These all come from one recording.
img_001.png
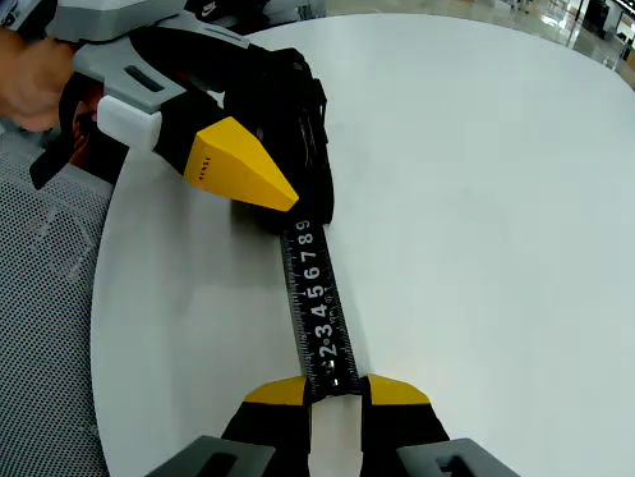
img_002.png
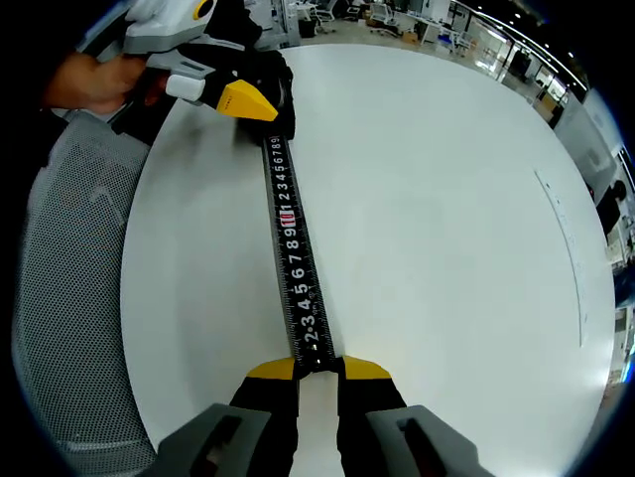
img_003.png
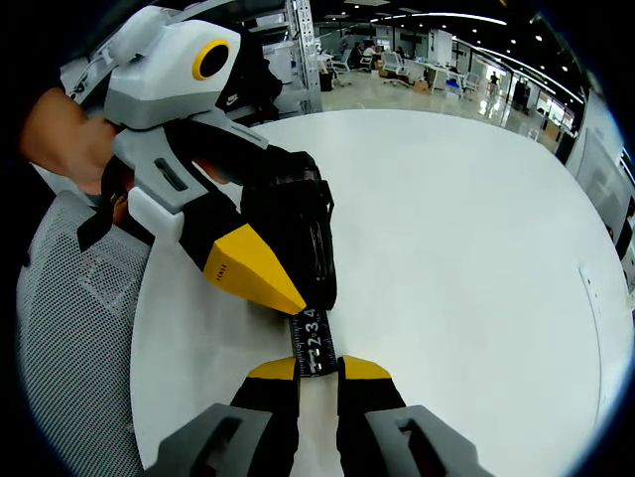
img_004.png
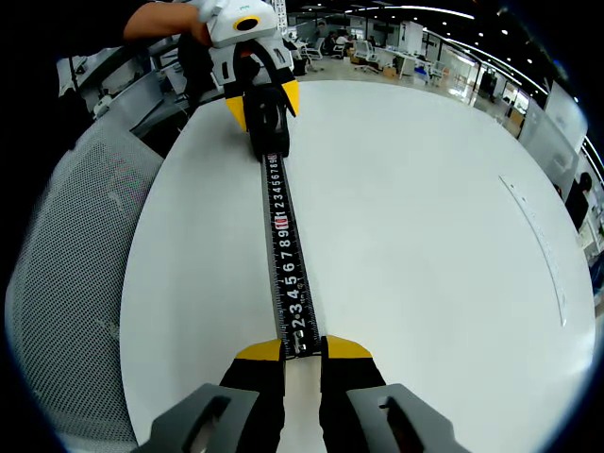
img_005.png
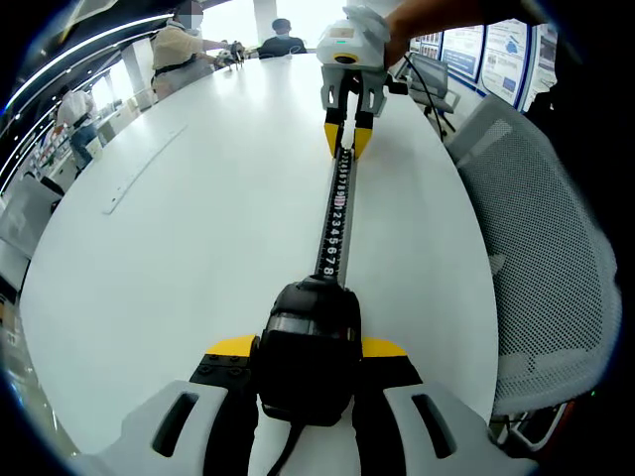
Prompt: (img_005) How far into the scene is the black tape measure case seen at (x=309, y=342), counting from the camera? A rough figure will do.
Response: Looks like 0.07 m.

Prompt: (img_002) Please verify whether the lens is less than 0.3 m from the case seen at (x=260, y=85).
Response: yes

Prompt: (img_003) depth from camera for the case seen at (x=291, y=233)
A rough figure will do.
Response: I'd say 0.11 m.

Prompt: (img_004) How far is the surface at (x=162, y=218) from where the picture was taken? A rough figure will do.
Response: It's roughly 0.19 m from the lens.

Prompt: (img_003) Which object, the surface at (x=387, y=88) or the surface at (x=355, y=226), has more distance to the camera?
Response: The surface at (x=387, y=88) is the more distant one.

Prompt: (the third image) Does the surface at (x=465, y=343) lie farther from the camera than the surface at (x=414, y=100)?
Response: no

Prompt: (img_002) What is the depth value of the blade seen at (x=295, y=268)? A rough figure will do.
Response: The depth is 0.12 m.

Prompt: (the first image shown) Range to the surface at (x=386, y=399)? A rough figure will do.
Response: Roughly 0.08 m from the viewpoint.

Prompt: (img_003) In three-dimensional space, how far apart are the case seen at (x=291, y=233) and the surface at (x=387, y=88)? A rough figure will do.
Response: Around 4.32 m, point to point.

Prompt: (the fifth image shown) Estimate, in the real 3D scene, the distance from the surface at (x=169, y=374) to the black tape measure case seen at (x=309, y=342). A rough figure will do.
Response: Roughly 0.17 m.

